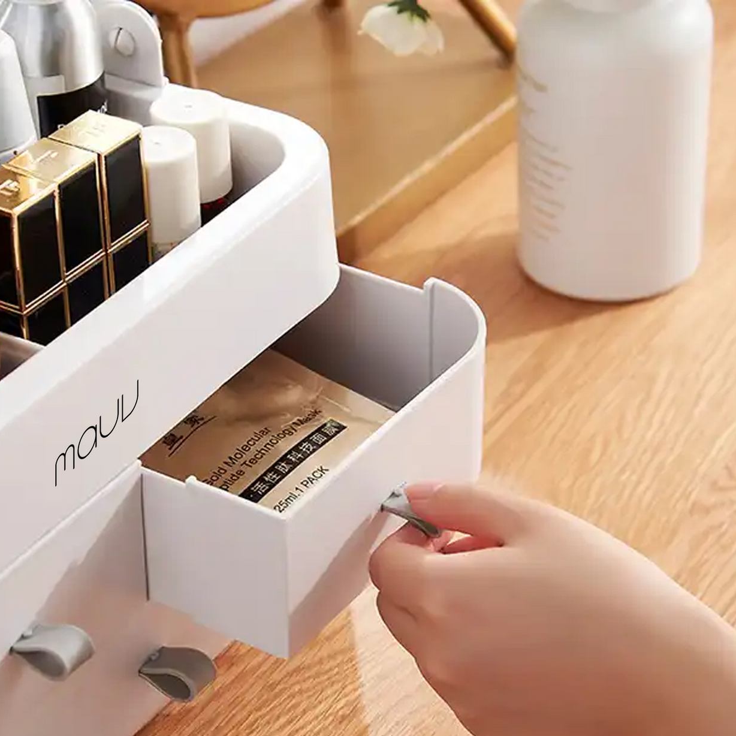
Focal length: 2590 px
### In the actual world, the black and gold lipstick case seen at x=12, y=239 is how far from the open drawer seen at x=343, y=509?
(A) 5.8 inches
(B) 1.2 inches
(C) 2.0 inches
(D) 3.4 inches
(A)

